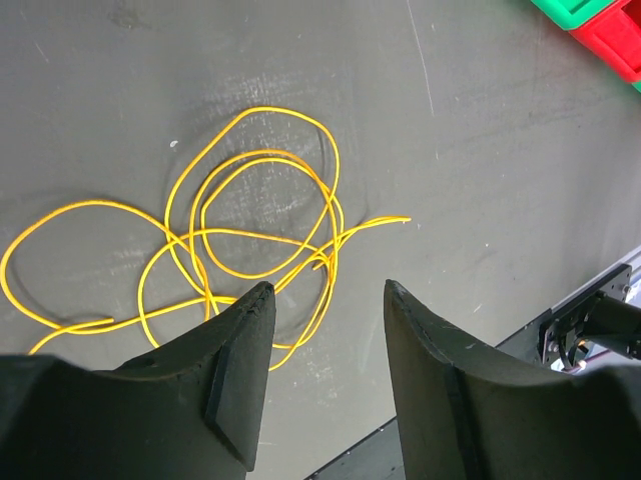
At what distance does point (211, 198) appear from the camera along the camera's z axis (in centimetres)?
20.7

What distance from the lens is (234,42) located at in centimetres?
19.0

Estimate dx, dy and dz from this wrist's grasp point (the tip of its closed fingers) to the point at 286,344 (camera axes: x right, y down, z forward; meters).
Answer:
(-0.027, 0.052, 0.117)

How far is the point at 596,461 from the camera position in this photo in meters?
0.035

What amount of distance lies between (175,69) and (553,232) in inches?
15.61

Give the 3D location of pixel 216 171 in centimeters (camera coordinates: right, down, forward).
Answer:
(-5.7, -3.6, 20.4)

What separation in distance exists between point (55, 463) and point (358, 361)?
0.290 metres

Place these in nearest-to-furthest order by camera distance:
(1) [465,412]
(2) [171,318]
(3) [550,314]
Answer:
(1) [465,412] < (2) [171,318] < (3) [550,314]

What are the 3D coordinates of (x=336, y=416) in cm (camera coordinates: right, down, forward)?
(0.8, 14.4, 31.8)

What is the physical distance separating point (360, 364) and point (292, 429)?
7.1 centimetres

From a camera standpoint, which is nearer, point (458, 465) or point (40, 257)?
point (458, 465)

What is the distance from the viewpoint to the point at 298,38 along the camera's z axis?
207 millimetres

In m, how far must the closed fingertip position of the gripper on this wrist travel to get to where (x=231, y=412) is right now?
0.070

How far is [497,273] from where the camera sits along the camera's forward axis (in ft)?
1.248

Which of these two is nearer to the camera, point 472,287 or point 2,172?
point 2,172

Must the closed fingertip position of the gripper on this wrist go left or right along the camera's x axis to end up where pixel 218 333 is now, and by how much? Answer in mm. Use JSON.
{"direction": "left", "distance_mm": 26}

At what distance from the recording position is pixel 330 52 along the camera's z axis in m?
0.218

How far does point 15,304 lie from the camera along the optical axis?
6.77 inches

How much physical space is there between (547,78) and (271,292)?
322mm

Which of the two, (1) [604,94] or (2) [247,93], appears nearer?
(2) [247,93]

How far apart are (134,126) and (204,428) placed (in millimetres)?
155

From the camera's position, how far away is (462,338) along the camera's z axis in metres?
0.090

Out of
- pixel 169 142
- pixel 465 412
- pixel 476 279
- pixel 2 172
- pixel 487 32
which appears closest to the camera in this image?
pixel 465 412

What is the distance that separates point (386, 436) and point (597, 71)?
0.398 metres

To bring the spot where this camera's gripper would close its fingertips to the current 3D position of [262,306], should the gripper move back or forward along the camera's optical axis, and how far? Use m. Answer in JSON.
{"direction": "back", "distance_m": 0.029}

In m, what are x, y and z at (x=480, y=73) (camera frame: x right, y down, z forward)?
(0.113, -0.123, 0.285)

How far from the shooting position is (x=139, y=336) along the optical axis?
210 mm
